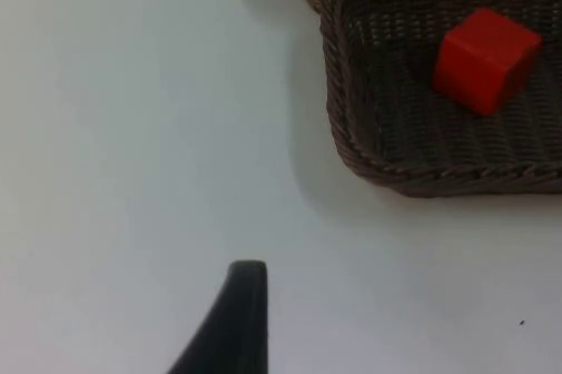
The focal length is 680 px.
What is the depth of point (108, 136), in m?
0.51
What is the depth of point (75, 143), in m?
0.50
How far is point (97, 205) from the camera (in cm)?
46.8
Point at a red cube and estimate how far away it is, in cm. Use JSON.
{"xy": [487, 53], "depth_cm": 46.3}
